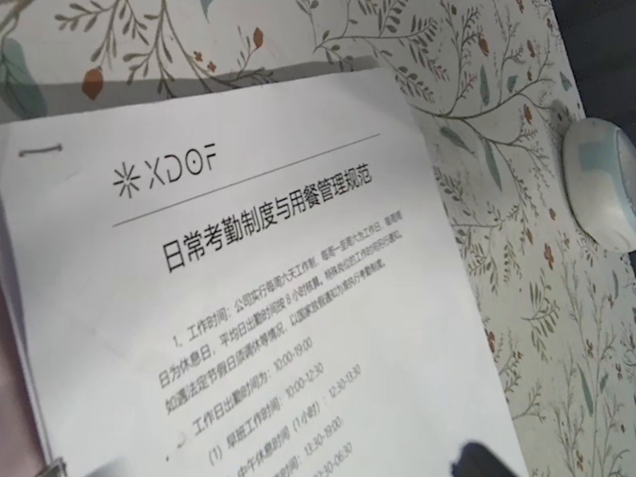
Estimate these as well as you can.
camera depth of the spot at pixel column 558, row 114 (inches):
20.3
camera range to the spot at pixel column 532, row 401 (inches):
14.4
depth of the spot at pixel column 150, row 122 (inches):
6.0
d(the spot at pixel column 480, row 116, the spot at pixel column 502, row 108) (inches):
1.7
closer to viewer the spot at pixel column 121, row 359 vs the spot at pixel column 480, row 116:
spot at pixel column 121, row 359
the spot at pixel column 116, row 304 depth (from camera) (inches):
5.5
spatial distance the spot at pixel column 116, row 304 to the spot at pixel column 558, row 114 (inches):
18.6
